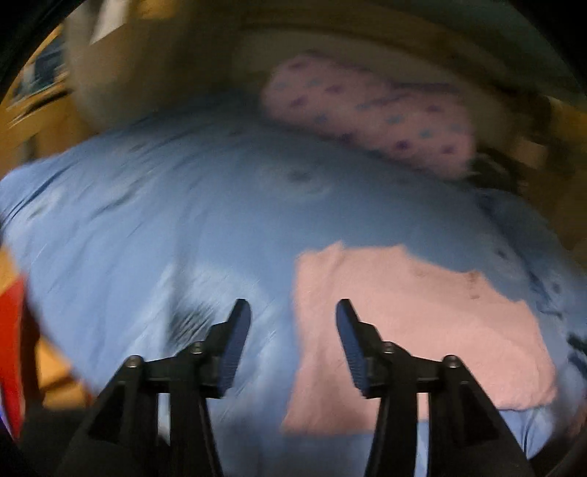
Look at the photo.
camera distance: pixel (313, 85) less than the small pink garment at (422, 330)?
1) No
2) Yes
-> 1) No
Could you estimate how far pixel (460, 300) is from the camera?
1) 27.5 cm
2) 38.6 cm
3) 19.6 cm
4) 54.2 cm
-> 1) 27.5 cm
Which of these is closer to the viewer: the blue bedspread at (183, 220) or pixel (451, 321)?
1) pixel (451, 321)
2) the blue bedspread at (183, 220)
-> 1) pixel (451, 321)
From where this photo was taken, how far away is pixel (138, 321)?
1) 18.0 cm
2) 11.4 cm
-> 1) 18.0 cm
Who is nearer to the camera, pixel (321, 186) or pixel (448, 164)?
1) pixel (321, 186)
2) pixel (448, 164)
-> 1) pixel (321, 186)
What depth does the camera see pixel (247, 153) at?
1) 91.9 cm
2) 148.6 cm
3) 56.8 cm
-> 3) 56.8 cm
